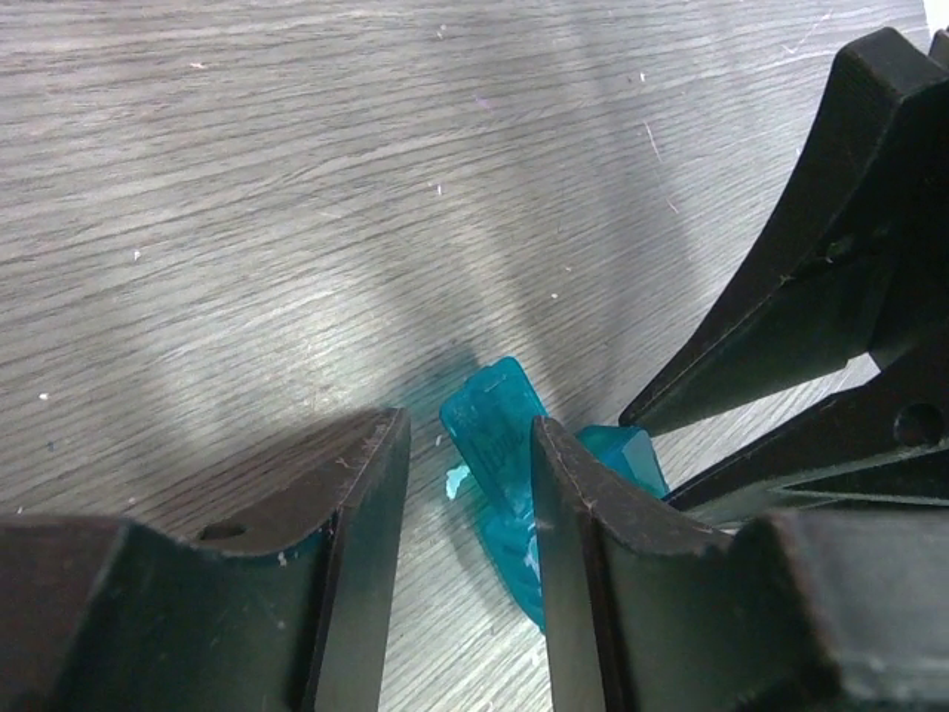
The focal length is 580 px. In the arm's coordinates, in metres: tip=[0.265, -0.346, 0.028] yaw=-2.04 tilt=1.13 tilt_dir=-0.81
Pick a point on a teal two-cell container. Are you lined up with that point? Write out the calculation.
Teal two-cell container: at (490, 416)
Where the gripper would land if lowered vertically: (466, 424)
Gap right in the image ≈ 0.003 m
Gap up in the image ≈ 0.003 m
Image right, in the arm's axes = (cos(yaw), sin(yaw)) = (cos(-2.04), sin(-2.04)) = (-0.452, -0.892)
Image up, in the arm's axes = (-sin(yaw), cos(yaw)) = (0.892, -0.452)
Move = gap right · image right + gap up · image up = 0.003 · (-0.452, -0.892) + 0.003 · (0.892, -0.452) = (0.001, -0.004) m
Goal = tip + move = (0.265, -0.346) + (0.001, -0.004) = (0.266, -0.350) m
Distance to move = √(0.001² + (-0.004)²) = 0.004 m
Lined up (within 0.02 m)? 0.004 < 0.02, so yes
